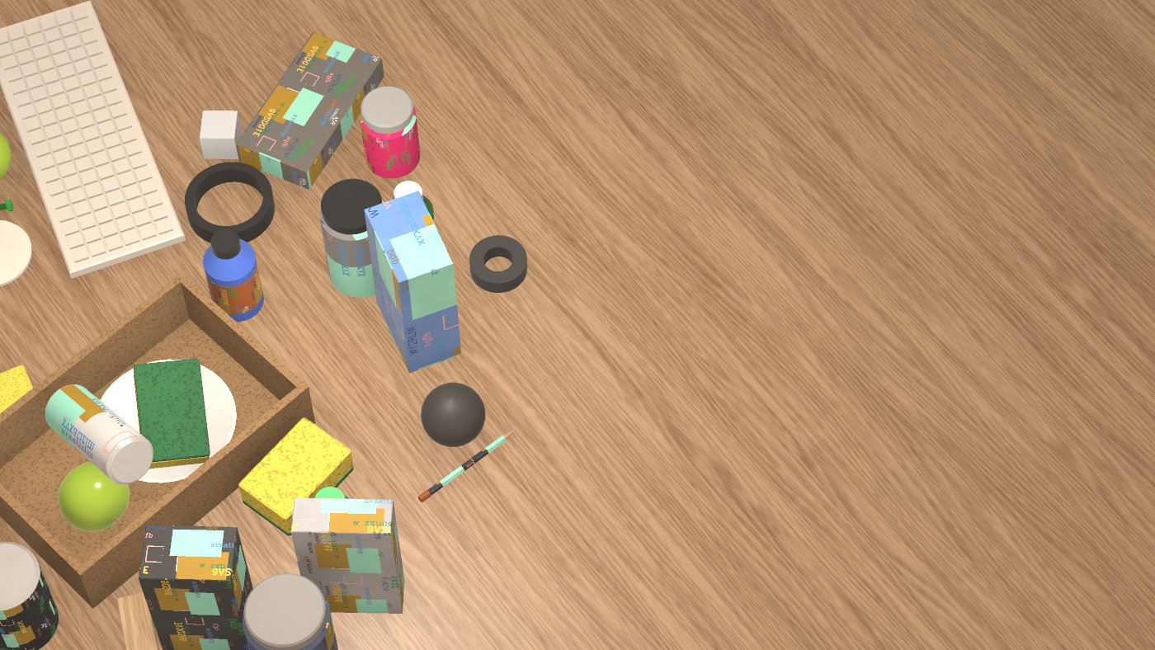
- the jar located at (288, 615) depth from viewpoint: 2.37 metres.
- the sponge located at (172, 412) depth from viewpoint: 2.55 metres.
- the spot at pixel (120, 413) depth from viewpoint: 2.62 metres.
